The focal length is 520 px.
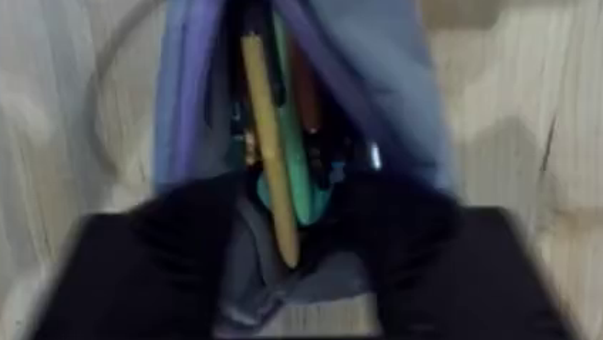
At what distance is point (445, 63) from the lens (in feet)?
0.812

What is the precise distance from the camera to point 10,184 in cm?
28.9

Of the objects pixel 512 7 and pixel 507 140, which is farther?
pixel 507 140

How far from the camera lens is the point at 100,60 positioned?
25.7 cm

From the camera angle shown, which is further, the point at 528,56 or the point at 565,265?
the point at 565,265

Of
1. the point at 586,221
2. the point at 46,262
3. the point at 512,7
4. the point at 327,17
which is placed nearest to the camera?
the point at 327,17

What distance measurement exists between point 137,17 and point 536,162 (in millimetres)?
211

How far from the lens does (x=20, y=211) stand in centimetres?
29.6

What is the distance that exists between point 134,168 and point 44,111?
2.15 inches

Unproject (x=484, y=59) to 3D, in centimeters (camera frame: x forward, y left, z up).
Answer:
(24.6, -8.6, 5.3)

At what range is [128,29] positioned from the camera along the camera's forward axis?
25.0 centimetres

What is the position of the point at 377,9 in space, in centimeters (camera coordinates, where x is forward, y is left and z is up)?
(18.9, -2.8, 5.9)

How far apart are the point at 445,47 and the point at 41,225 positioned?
0.792 feet

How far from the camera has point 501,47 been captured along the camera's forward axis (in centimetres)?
24.3

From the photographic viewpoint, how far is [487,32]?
9.47 inches

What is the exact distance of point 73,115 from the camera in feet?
0.886

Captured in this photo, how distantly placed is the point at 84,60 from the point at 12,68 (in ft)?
0.130

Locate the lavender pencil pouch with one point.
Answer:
(400, 68)
